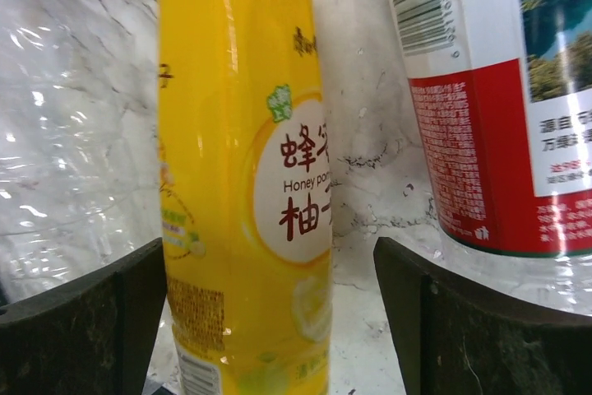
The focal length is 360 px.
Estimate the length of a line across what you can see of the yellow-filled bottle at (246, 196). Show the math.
Physical size ~ 5.4 cm
Endpoints: (161, 199), (329, 195)
Size in the image = sqrt((329 - 161)**2 + (199 - 195)**2) = 168 px
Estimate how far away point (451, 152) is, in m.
0.10
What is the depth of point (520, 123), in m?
0.09
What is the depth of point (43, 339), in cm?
7.0
